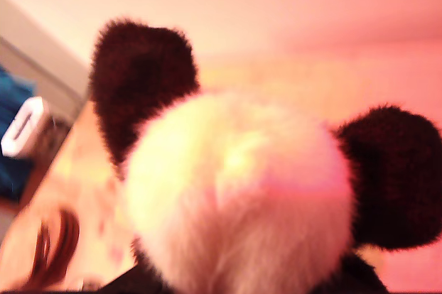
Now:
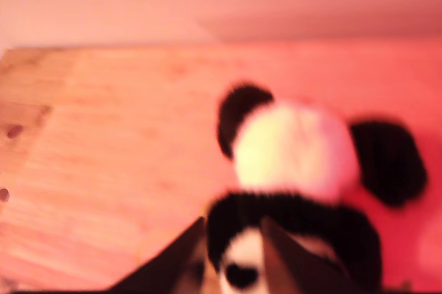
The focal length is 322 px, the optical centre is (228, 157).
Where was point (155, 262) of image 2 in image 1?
on the gripper
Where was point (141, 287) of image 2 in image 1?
on the gripper
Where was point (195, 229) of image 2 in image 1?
on the gripper
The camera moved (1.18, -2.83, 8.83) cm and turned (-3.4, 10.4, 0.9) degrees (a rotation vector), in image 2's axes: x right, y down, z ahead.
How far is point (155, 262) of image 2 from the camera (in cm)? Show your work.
Match in image 1: it moves with the camera, so can't triangulate
Estimated depth: about 9.2 cm
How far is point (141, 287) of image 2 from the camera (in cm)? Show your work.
Match in image 1: it moves with the camera, so can't triangulate
Estimated depth: about 7.9 cm
